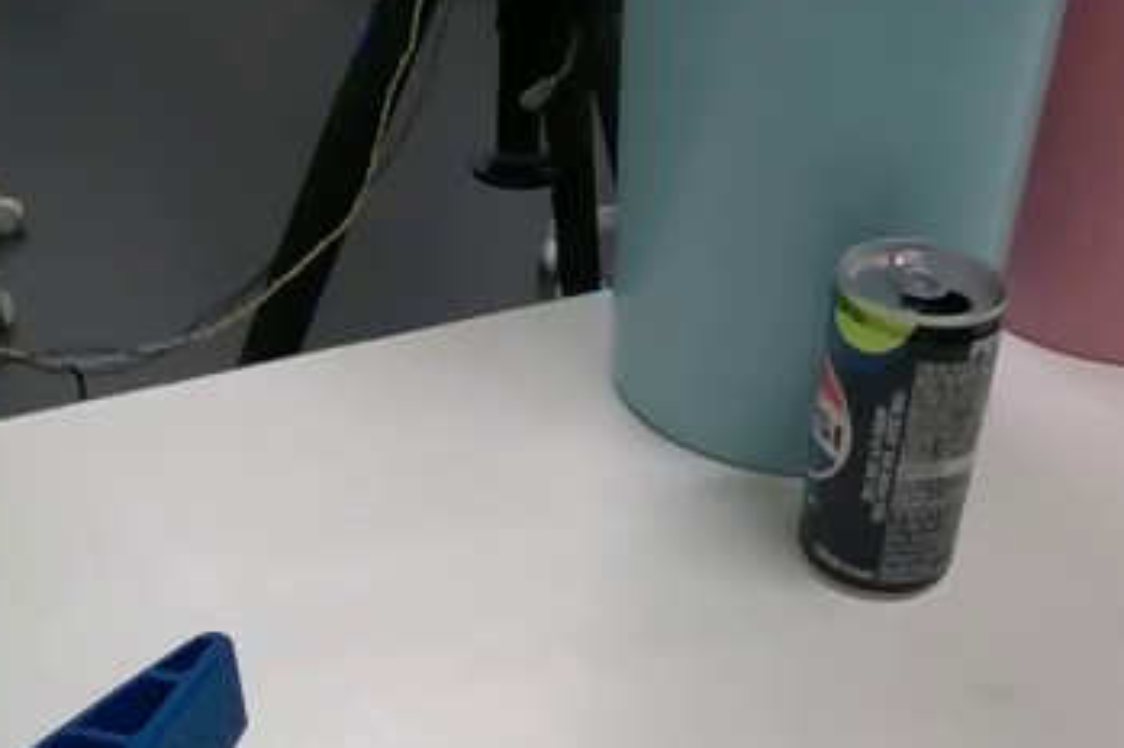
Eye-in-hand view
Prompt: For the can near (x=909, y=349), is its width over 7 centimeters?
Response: No

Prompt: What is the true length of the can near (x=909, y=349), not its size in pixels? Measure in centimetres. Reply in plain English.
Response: 11.3 centimeters or so.

